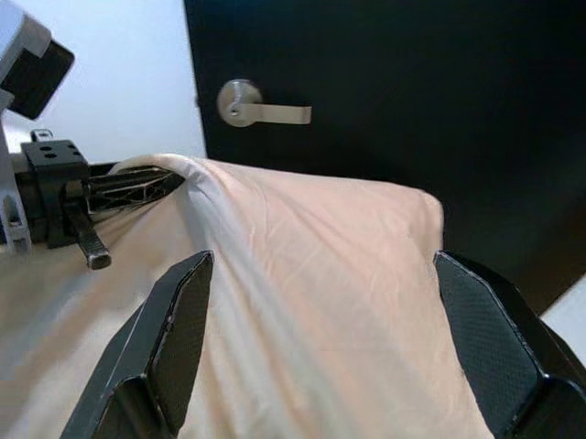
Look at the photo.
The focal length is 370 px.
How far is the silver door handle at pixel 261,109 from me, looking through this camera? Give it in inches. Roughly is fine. 20 in from the camera.
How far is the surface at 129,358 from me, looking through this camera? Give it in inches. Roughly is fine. 3 in from the camera.
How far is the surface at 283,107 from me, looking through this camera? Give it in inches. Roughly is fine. 20 in from the camera.
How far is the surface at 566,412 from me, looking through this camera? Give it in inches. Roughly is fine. 3 in from the camera.
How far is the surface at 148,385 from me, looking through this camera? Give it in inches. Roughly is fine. 3 in from the camera.
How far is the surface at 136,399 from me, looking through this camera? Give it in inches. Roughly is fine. 3 in from the camera.
